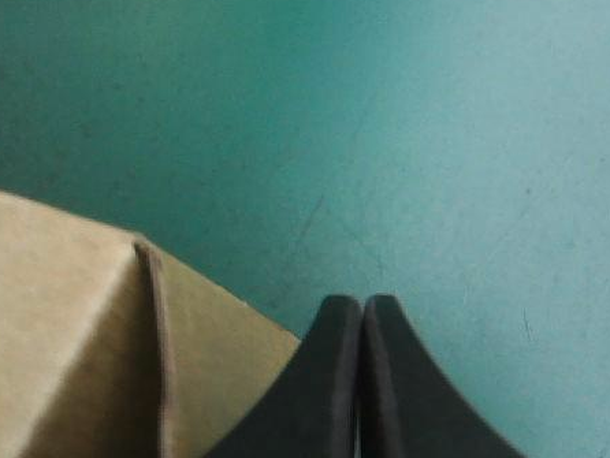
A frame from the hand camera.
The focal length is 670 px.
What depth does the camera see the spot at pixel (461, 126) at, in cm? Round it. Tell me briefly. The spot at pixel (461, 126) appears at a camera distance of 29 cm.
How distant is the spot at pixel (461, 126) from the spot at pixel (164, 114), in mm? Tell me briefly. Between the spot at pixel (164, 114) and the spot at pixel (461, 126), the distance is 138 mm.
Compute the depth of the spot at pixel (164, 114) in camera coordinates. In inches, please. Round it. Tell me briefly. The spot at pixel (164, 114) lies at roughly 13 in from the camera.
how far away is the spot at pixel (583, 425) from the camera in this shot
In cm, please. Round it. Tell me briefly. From where the picture was taken, the spot at pixel (583, 425) is about 26 cm away.
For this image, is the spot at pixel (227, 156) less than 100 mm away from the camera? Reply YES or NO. NO.
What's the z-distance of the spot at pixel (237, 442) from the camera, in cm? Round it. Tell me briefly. The distance between the lens and the spot at pixel (237, 442) is 8 cm.
